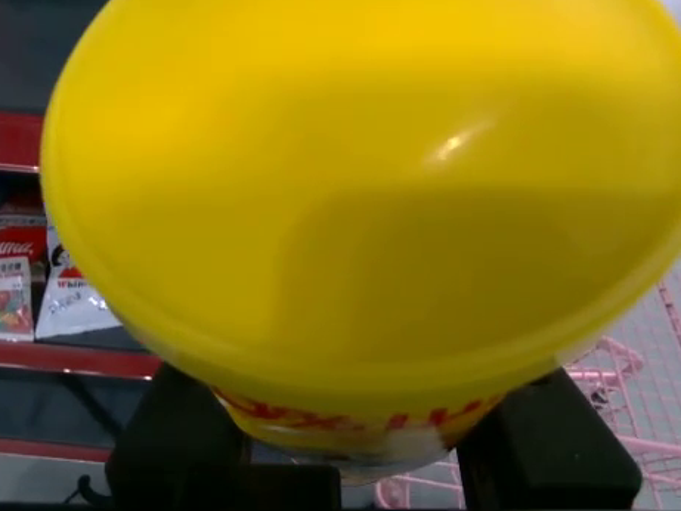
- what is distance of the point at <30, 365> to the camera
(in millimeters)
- 666 millimeters.
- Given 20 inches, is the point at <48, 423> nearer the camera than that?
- No.
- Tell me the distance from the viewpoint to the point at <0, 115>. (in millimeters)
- 313 millimeters.
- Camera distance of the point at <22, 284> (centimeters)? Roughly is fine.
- 66 centimeters.
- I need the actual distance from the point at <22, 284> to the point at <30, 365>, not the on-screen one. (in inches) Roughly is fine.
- 5 inches.
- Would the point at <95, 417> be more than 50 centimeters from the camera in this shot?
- Yes.
